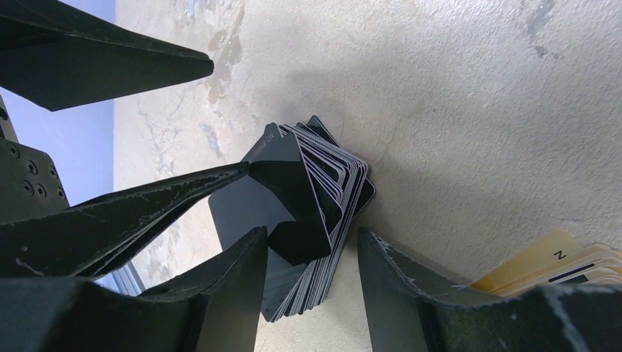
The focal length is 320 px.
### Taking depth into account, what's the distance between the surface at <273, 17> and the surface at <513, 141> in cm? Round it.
15 centimeters.

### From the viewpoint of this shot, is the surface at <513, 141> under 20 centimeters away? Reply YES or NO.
YES.

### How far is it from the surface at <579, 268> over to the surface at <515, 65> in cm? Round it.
7 centimeters.

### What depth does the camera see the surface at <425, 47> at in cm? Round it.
12 centimeters.

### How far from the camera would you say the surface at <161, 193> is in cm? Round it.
11 centimeters.

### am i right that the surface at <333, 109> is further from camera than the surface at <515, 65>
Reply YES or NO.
YES.

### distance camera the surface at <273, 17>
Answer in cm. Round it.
19 centimeters.

